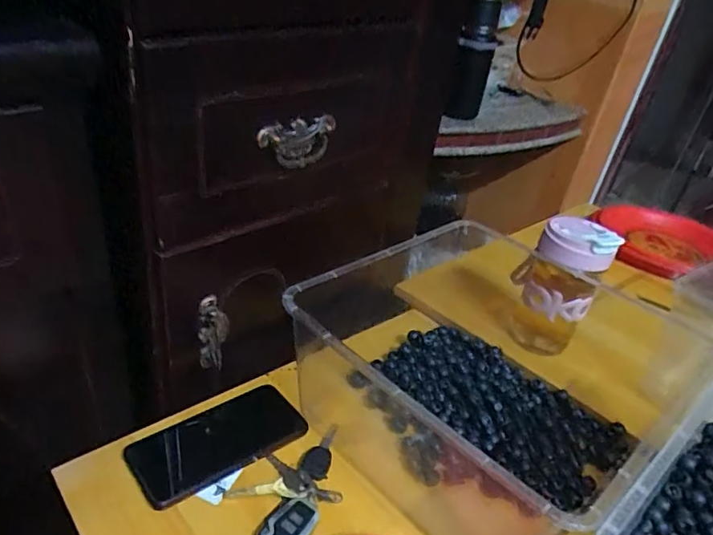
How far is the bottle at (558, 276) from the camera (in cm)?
64.5
